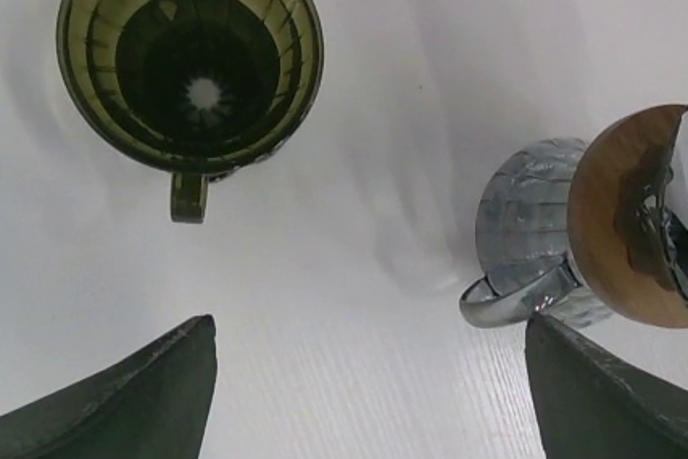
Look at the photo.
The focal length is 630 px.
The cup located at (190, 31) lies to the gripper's left.
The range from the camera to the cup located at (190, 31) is 30.5 centimeters.
